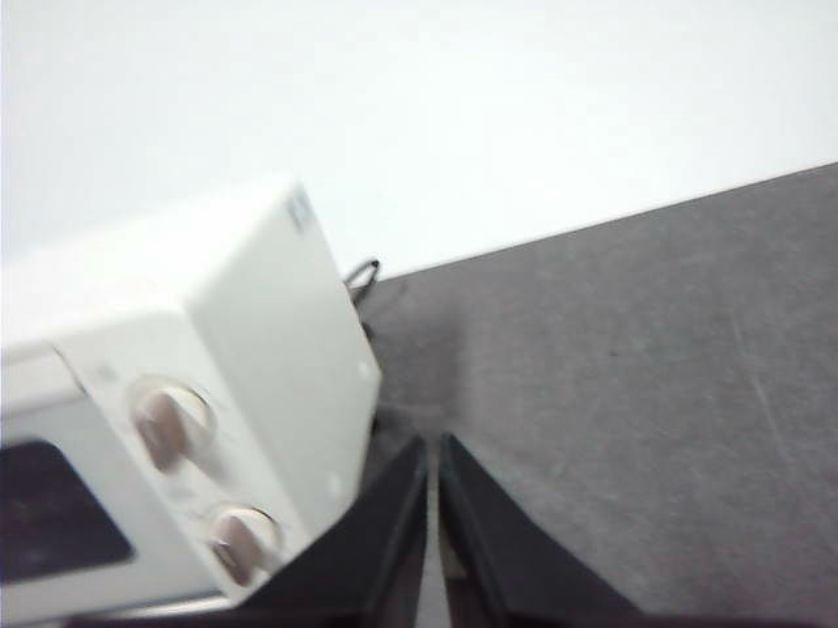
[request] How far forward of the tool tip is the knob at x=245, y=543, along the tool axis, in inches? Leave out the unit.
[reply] 4.9
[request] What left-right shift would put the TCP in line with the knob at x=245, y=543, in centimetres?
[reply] left: 9.1
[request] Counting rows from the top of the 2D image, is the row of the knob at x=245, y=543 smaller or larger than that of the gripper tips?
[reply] larger
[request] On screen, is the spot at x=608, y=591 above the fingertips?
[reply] no
